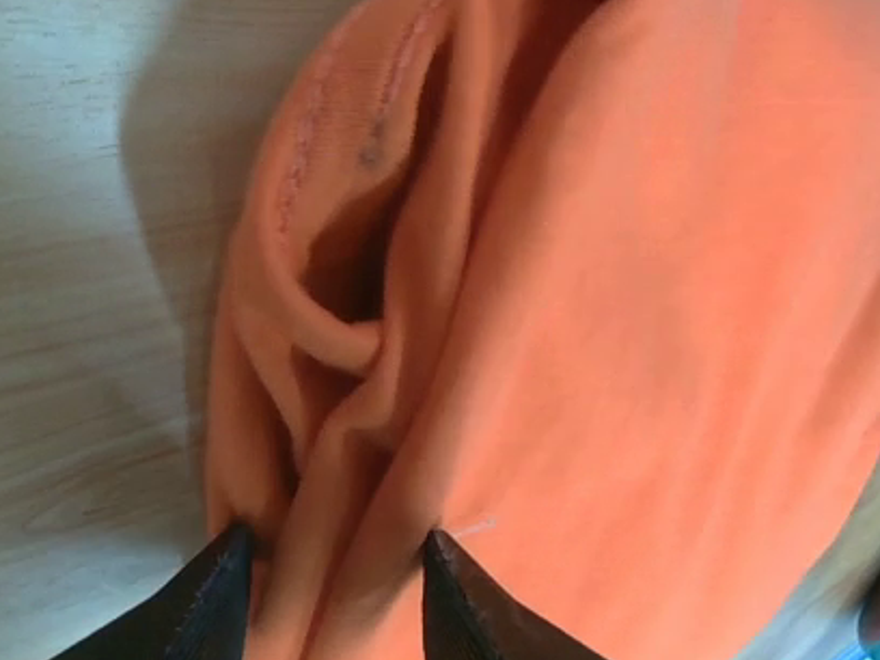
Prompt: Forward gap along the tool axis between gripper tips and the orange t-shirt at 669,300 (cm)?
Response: 4.6 centimeters along the approach axis.

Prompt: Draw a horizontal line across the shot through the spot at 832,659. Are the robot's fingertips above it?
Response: Yes.

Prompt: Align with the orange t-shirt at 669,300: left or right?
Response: Right for the orange t-shirt at 669,300.

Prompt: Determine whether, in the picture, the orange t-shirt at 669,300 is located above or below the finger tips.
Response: In the picture, the orange t-shirt at 669,300 is above the finger tips.

